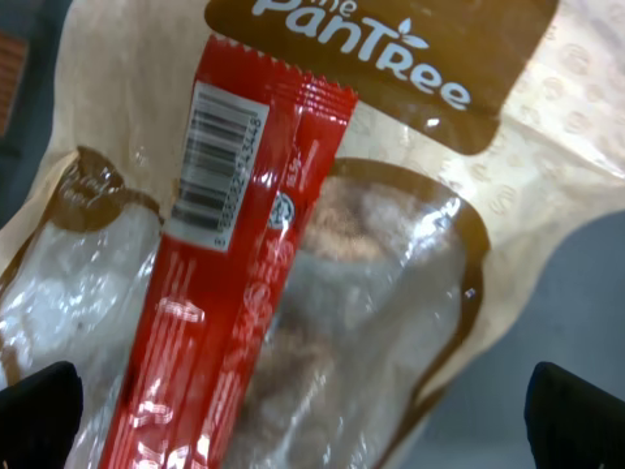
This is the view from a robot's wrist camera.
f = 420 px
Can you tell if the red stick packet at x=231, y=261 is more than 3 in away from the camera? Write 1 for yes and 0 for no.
1
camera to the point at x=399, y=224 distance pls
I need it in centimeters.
10.1
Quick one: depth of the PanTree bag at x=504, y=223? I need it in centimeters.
10.5
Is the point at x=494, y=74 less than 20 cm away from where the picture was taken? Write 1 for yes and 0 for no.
1
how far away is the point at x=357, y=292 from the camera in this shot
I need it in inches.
4.1
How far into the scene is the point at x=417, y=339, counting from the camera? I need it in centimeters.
11.2
